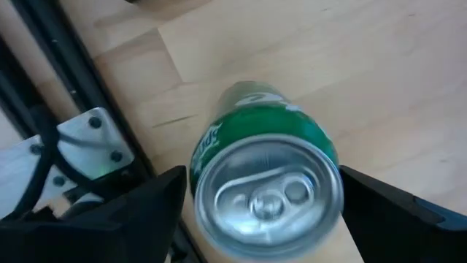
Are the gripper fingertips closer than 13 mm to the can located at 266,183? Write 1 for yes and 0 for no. 0
